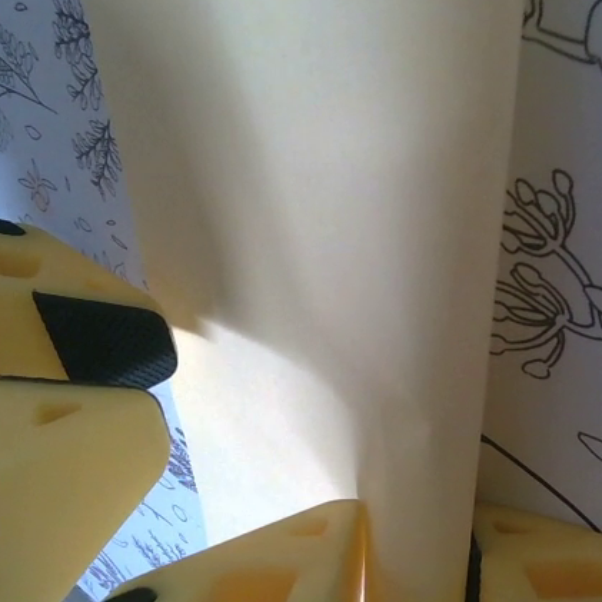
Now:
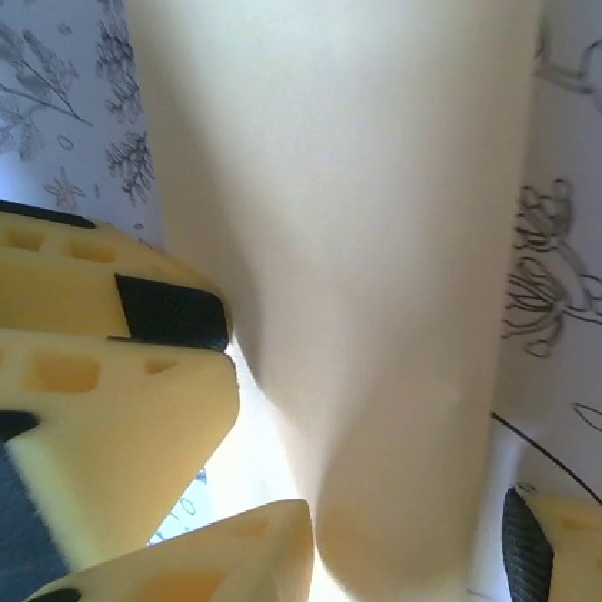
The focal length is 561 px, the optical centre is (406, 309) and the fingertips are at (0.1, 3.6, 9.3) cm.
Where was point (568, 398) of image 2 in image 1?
[571, 426]
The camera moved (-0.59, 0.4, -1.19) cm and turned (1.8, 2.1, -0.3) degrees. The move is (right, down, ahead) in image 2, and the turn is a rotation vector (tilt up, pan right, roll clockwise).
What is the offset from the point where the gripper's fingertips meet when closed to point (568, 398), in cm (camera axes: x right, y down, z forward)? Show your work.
Match in image 1: (571, 426)
Lens distortion: small
Corrected for the turn = (571, 426) rotated by (-1.8, -2.1, 0.3) degrees = (549, 444)
Parallax in y = 444 − 398 = 46 px
Pixels from centre = 444 − 309 = 135 px
Depth = (focal length × move down − pixels from centre × move ahead) / parallax = (561 × 0.4 − 135 × (-1.19)) / 46 = (224.4 − (-160.65)) / 46 = 385.05 / 46 = 8.4 cm
Right of the camera = (x − centre x) × depth / focal length = (568 − 406) × 8.4 / 561 = 2.4 cm
Down from the camera = (y − centre y) × depth / focal length = (398 − 309) × 8.4 / 561 = 1.3 cm
From the fingertips = (right, down, depth) − fingertips = (2.4, 1.3, 8.4) − (0.1, 3.6, 9.3) = (2.3, -2.3, -0.9) cm
Would closing now pinch that exact spot? no
